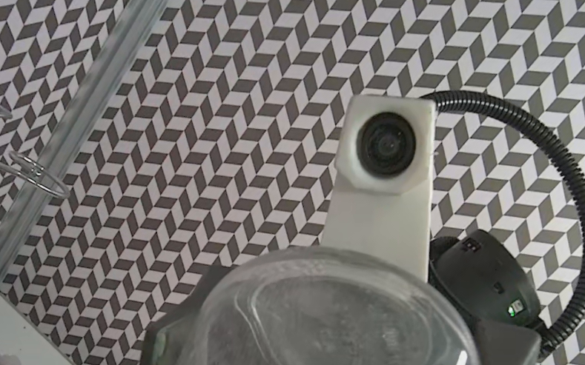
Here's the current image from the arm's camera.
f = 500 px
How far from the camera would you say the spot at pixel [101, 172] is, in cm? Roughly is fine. about 76 cm
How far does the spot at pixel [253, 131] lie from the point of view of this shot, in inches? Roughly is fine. about 29 in
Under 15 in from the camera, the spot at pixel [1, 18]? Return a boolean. false
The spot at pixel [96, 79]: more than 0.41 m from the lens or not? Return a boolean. true
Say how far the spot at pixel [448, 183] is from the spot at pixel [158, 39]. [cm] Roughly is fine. about 45 cm
